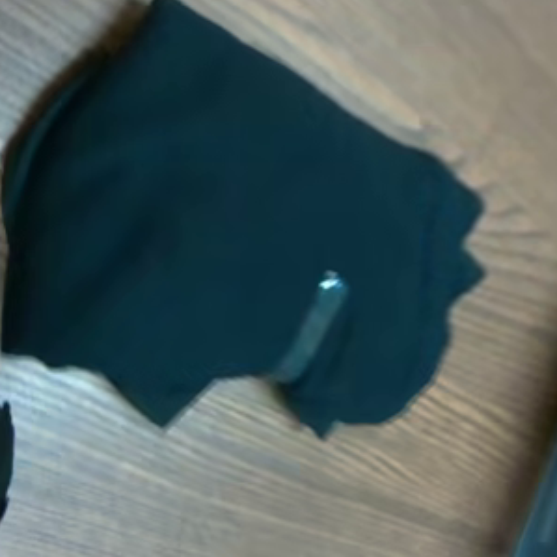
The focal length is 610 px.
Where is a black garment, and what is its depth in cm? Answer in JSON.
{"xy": [202, 187], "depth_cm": 23.3}
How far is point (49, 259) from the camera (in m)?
0.208
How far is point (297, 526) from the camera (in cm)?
30.4
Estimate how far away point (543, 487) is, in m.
0.406
